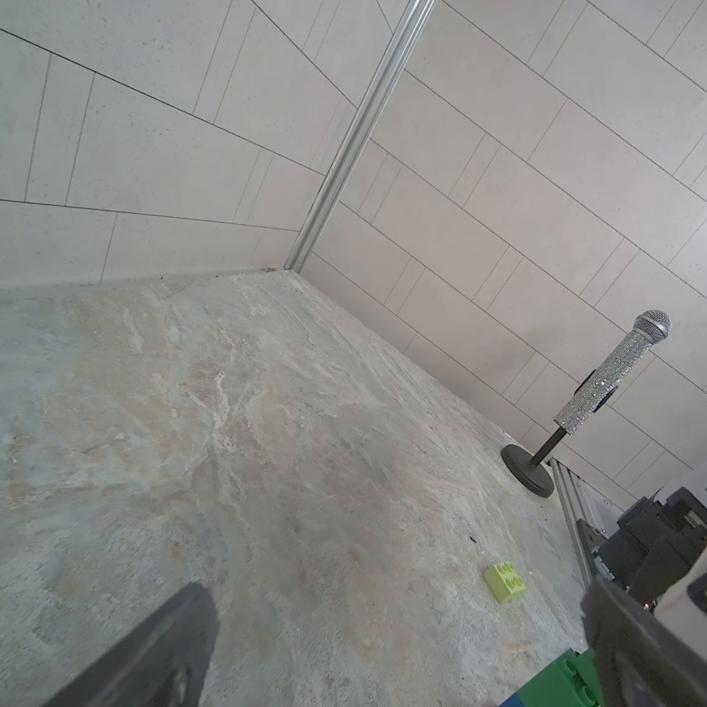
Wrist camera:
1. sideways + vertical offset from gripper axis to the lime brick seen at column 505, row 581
right by 10.5 cm / down by 29.7 cm
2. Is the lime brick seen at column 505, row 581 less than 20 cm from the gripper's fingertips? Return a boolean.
false
